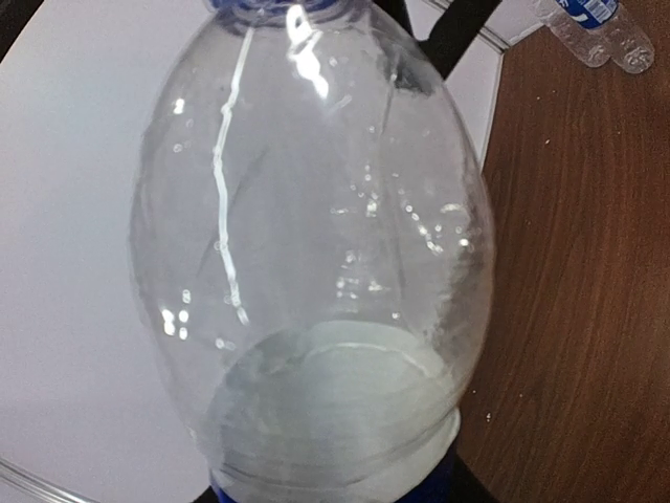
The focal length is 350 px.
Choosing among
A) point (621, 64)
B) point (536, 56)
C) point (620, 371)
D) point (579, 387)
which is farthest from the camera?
point (536, 56)

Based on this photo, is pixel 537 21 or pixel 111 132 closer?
pixel 111 132

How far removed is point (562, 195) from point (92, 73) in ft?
2.498

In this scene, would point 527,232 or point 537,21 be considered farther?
point 537,21

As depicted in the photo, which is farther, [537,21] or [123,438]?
[537,21]

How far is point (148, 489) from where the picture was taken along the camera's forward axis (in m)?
0.447

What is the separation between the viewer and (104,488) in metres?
0.420

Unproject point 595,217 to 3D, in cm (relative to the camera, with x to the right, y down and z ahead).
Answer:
(30.3, -5.4, 34.9)

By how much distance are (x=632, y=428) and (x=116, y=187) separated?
70.8 centimetres

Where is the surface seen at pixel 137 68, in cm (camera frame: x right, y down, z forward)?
(-34.7, -32.5, 46.1)

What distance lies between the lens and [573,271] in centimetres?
36.0

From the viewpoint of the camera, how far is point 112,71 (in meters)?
0.447

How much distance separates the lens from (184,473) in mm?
471

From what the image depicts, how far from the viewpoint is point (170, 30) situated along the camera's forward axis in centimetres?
47.6

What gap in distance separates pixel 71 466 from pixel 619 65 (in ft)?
3.410

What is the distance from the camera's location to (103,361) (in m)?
0.441

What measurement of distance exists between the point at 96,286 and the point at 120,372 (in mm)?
136

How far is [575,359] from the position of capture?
1.038ft

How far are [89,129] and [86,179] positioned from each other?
0.086 meters

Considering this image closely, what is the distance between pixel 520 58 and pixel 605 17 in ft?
1.183

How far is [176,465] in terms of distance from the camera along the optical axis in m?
0.467

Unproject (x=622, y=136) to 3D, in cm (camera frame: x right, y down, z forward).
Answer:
(35.2, -15.8, 32.9)

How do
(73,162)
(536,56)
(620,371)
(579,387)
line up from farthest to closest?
(536,56)
(73,162)
(579,387)
(620,371)
